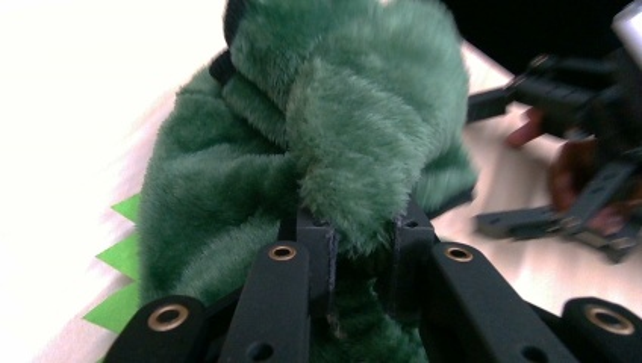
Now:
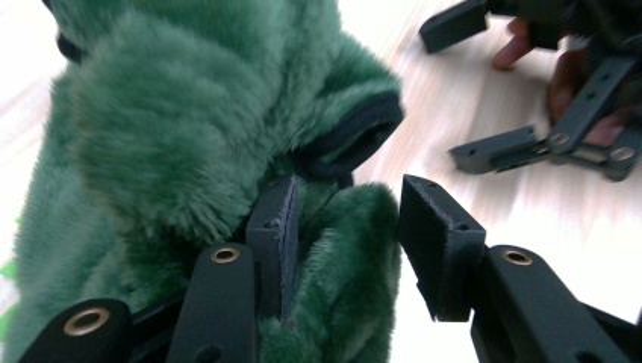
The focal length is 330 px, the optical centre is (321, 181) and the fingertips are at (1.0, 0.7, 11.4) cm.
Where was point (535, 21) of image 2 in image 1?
[550, 114]
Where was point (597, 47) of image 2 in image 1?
[603, 151]
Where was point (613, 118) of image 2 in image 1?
[610, 210]
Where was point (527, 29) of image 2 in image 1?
[542, 118]
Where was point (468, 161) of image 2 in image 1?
[490, 227]
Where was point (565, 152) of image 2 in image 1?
[572, 233]
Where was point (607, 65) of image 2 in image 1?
[611, 167]
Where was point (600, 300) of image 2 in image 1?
out of view
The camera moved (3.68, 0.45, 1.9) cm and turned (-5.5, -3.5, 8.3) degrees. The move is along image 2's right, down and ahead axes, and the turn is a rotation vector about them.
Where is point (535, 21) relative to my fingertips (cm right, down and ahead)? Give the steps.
Same point in image 1: (550, 114)
Lens distortion: small
Corrected for the turn = (550, 114) rotated by (5.5, 3.5, -8.3) degrees = (573, 40)
Parallax in x = 573 - 535 = 38 px
Pixels from centre = 573 - 321 = 252 px
Depth = (focal length · move right - pixels from centre · move ahead) / parallax = (330 · 3.68 - 252 · 1.9) / 38 = (1214.4 - 478.8) / 38 = 735.6 / 38 = 19.4 cm
Right of the camera ≈ 12.7 cm
Down from the camera ≈ -9.5 cm
Offset = (right, down, depth) - fingertips = (12.7, -9.5, 19.4) - (1.0, 0.7, 11.4) = (11.7, -10.2, 8.0) cm
Between the fingers? no
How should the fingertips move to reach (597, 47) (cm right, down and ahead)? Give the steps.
Same point in image 1: (603, 151)
Lens distortion: small
Corrected for the turn = (603, 151) rotated by (5.5, 3.5, -8.3) degrees = (636, 71)
Parallax in x = 636 - 597 = 39 px
Pixels from centre = 636 - 321 = 315 px
Depth = (focal length · move right - pixels from centre · move ahead) / parallax = (330 · 3.68 - 315 · 1.9) / 39 = (1214.4 - 598.5) / 39 = 615.9 / 39 = 15.8 cm
Right of the camera ≈ 13.4 cm
Down from the camera ≈ -6.5 cm
Offset = (right, down, depth) - fingertips = (13.4, -6.5, 15.8) - (1.0, 0.7, 11.4) = (12.4, -7.2, 4.4) cm
Between the fingers? no
